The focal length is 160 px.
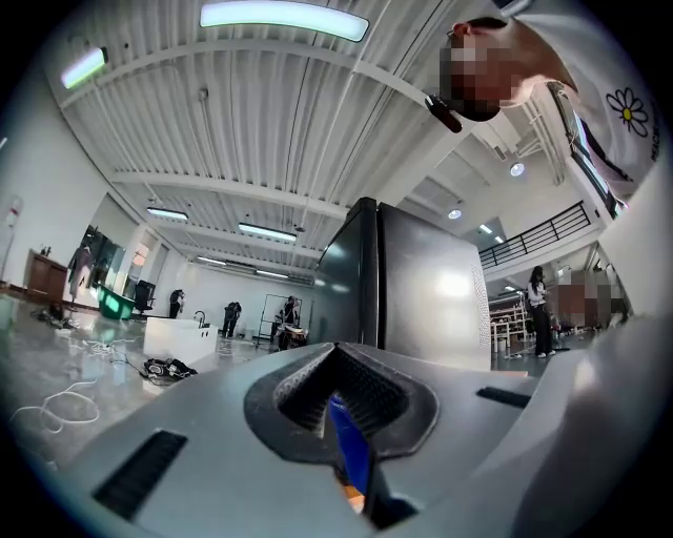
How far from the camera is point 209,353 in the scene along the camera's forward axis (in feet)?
8.257

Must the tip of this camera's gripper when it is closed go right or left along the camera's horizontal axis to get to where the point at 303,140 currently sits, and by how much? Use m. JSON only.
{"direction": "left", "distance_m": 0.380}

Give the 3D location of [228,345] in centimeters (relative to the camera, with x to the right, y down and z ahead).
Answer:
(-285.8, 215.1, 358.5)

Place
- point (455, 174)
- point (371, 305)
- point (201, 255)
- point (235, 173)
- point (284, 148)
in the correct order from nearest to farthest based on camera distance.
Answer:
1. point (371, 305)
2. point (284, 148)
3. point (235, 173)
4. point (455, 174)
5. point (201, 255)

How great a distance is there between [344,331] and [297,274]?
5.173m

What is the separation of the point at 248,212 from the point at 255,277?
8.663 feet

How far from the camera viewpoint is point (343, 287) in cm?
29.0

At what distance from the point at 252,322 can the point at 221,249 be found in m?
2.633

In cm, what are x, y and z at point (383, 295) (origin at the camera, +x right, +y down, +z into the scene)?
(7.2, 4.4, 22.5)

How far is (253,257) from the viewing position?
5042mm

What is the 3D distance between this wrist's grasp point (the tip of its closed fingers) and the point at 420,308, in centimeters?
18.6

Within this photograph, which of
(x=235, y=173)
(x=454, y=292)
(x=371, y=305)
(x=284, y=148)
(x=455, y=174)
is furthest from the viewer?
(x=455, y=174)

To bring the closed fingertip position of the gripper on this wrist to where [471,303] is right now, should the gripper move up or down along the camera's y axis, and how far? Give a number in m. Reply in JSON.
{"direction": "down", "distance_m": 0.032}

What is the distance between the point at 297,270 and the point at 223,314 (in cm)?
284.2

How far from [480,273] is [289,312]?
4405 mm

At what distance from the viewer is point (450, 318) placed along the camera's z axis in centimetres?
25.6

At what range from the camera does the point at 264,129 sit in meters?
1.448

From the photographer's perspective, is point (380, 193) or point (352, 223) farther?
point (380, 193)

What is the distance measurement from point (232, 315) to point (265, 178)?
4.345m

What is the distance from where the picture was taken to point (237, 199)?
2614 millimetres

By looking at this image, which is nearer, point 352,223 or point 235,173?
point 352,223

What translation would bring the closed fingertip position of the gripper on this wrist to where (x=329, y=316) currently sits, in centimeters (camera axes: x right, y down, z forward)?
(-1.8, 5.6, 22.1)

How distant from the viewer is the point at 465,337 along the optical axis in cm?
25.5

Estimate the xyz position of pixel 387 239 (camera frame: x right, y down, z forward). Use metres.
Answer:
(0.091, -0.046, 0.262)

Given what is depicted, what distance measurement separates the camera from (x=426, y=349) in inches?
8.63

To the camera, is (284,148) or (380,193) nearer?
(284,148)

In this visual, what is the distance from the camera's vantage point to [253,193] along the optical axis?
7.377 feet
